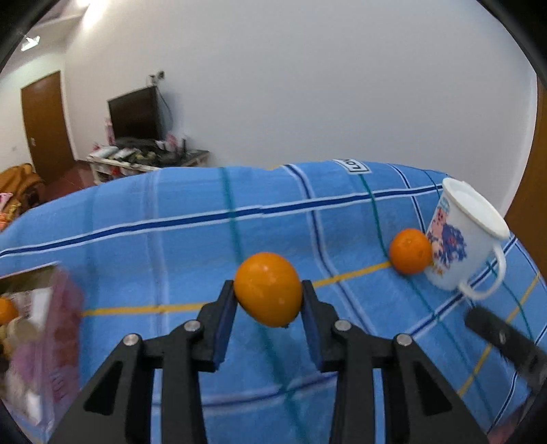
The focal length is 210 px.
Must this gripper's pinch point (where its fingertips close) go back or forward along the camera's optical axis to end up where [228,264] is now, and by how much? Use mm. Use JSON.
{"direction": "forward", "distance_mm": 53}

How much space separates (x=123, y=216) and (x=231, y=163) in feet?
4.147

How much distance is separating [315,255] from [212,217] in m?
0.106

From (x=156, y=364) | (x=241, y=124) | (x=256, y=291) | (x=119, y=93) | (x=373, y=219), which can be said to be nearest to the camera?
(x=156, y=364)

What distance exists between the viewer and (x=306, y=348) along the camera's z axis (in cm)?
13.9

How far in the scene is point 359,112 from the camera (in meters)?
0.835

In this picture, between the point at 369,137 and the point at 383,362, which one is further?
the point at 369,137

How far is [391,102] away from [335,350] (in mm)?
1096

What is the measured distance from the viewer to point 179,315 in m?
0.153

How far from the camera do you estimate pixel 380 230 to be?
217 millimetres

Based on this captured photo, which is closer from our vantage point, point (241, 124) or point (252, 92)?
point (252, 92)

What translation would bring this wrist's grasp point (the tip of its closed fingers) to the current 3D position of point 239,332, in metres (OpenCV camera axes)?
(-0.022, 0.042, 0.017)

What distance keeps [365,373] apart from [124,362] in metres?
0.082

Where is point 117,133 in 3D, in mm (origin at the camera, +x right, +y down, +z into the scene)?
(-1451, -971, 1457)

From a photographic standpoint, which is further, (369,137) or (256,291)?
(369,137)

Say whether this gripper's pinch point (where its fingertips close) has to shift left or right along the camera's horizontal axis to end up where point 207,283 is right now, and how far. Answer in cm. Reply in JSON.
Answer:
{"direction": "left", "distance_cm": 5.3}

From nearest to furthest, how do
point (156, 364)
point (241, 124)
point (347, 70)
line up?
point (156, 364), point (347, 70), point (241, 124)

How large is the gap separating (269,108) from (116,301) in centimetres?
116.9

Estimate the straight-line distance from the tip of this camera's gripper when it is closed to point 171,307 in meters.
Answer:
0.091

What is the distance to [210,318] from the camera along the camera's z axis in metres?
0.088

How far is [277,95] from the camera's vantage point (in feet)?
3.133

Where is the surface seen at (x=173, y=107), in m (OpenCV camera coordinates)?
(-0.700, -0.943, 1.231)

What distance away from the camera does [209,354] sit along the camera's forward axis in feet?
0.216

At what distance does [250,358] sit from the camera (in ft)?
0.434

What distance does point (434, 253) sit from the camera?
16.8 cm

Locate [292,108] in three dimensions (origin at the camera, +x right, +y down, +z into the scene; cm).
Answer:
(13.4, -67.0, 97.1)

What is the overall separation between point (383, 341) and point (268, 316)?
0.183 ft
